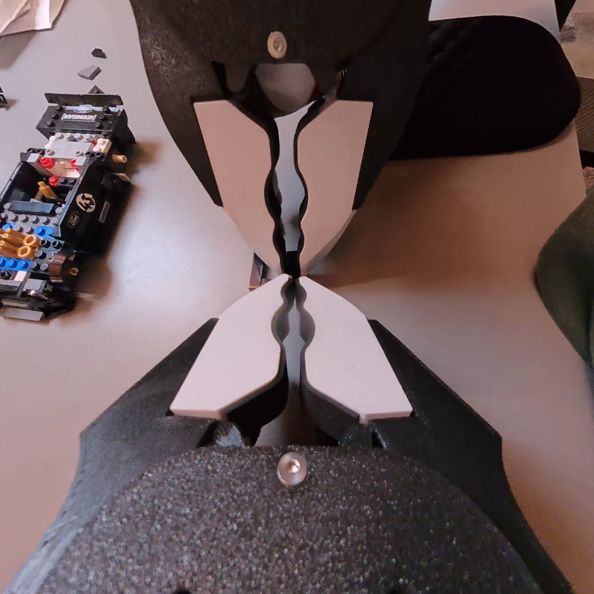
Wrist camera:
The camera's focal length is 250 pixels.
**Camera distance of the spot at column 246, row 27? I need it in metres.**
0.073 m

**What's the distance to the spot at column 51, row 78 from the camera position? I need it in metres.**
0.251 m

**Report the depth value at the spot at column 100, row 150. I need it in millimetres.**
185 mm

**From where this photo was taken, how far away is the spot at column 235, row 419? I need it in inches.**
2.5 in

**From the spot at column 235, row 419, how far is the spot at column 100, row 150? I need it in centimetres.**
22.7 cm

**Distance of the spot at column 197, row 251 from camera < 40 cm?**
Yes

